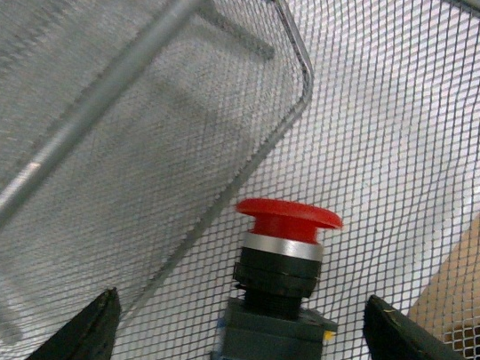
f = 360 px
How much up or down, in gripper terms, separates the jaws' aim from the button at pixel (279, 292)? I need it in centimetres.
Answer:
0.9 centimeters down
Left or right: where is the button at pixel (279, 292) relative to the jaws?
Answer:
right
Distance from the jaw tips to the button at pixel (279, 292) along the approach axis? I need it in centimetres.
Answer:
1.0 centimeters
